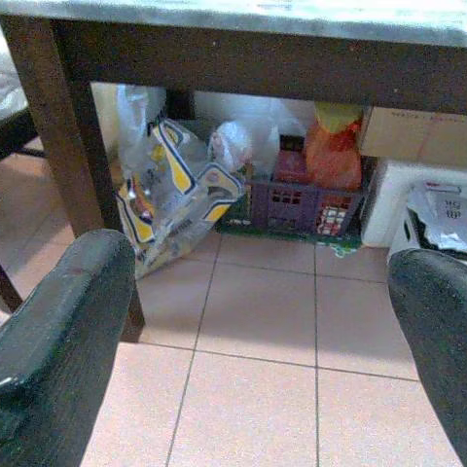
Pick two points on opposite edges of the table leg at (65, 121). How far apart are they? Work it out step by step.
Actual size ~ 8.0 cm
Endpoints: (37, 131), (95, 111)
Apparent size = sqrt((95 - 37)**2 + (131 - 111)**2) = 61 px
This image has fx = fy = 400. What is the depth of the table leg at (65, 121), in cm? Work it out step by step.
Depth = focal length * actual size / apparent size = 400 * 8.0 / 61 = 52.5 cm
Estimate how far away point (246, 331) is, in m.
0.913
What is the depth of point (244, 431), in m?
0.761
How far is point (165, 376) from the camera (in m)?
0.833
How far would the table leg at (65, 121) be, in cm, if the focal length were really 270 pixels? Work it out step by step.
Depth = focal length * actual size / apparent size = 270 * 8.0 / 61 = 35.4 cm
